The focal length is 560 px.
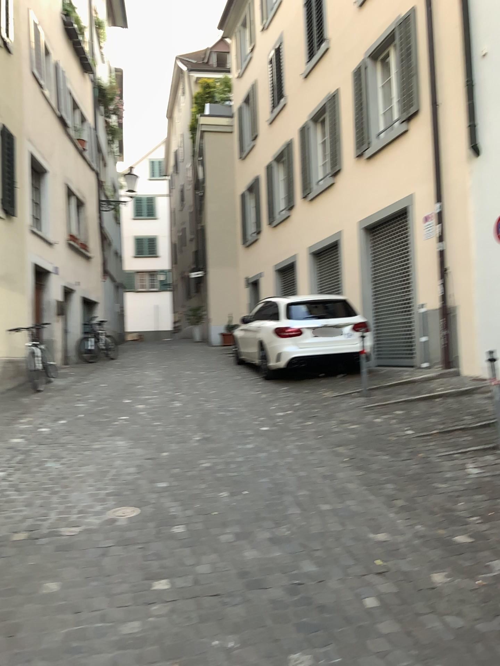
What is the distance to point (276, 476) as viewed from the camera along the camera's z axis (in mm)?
4176

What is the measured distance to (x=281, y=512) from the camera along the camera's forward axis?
3467 millimetres

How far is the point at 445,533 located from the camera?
10.3 ft

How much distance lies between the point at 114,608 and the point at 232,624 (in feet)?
1.75

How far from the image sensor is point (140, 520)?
336cm

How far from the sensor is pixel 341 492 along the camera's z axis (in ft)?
12.5

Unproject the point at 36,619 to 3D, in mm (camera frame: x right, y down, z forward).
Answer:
(-908, 1221, 2361)

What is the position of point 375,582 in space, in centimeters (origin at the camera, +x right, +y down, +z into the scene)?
(58, 118, 261)

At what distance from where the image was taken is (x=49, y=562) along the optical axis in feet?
9.35

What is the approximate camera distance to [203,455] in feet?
15.5

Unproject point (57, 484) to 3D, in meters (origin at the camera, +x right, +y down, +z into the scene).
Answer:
(-1.39, 1.10, 4.00)

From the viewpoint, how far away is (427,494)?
3754mm

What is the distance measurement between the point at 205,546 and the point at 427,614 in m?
1.18

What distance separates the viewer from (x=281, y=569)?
2740 mm
